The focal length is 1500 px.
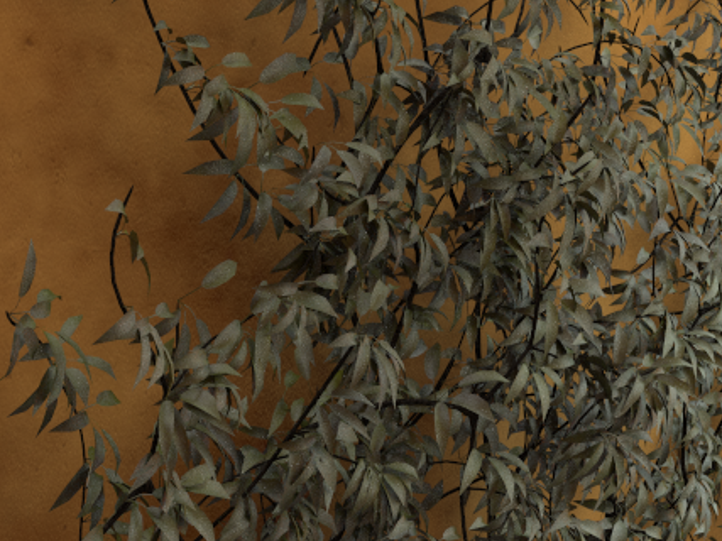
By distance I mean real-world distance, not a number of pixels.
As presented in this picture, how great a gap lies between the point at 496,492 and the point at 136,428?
0.57 m

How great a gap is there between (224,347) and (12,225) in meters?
0.47

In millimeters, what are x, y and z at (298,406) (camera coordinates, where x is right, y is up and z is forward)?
(-86, -191, 2113)

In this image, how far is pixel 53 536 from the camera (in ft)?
7.48

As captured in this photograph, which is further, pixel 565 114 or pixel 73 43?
pixel 565 114

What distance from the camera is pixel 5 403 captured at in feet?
7.23

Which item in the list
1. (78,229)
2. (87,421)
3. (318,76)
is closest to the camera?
(87,421)

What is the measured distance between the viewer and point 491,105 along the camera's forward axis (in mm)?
2427

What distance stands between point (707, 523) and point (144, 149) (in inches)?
53.1

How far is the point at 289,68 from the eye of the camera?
7.12 ft

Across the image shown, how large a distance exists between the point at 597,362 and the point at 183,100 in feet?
2.53

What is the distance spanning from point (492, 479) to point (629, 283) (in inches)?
27.6

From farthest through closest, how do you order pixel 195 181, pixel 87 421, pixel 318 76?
1. pixel 318 76
2. pixel 195 181
3. pixel 87 421

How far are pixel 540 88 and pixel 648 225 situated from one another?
2.03 feet

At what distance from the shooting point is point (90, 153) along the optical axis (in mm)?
2273

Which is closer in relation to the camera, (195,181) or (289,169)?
(289,169)

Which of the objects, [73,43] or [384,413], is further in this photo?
[384,413]

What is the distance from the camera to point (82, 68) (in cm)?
225

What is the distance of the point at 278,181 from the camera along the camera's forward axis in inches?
100

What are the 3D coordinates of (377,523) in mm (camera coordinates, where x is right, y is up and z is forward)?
(29, -426, 2528)

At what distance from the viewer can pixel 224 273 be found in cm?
211

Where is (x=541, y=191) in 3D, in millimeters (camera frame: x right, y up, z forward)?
(313, 136, 2574)

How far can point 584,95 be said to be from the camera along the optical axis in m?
3.14
